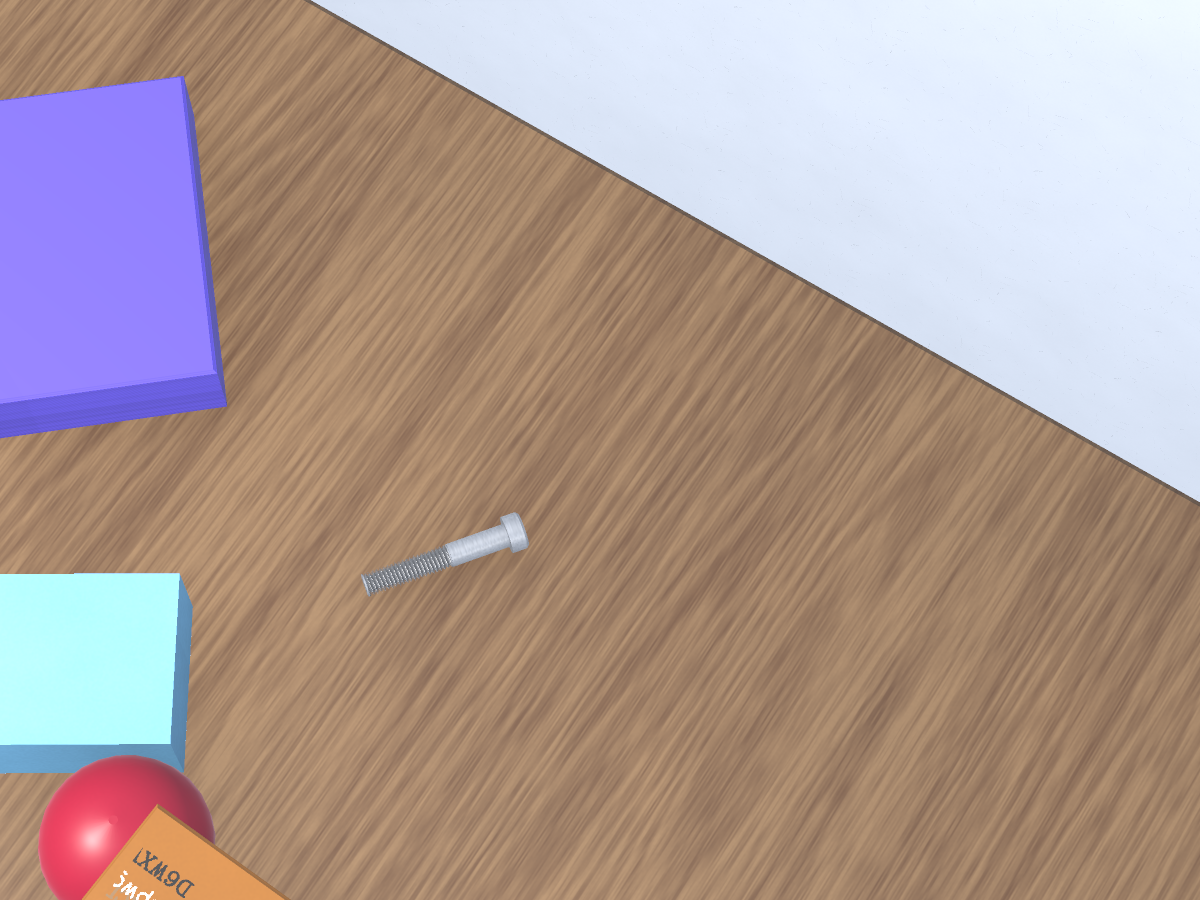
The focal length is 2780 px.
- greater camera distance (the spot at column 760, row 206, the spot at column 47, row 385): spot at column 760, row 206
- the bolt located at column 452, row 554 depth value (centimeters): 67.5
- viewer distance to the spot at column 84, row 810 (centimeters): 61.8
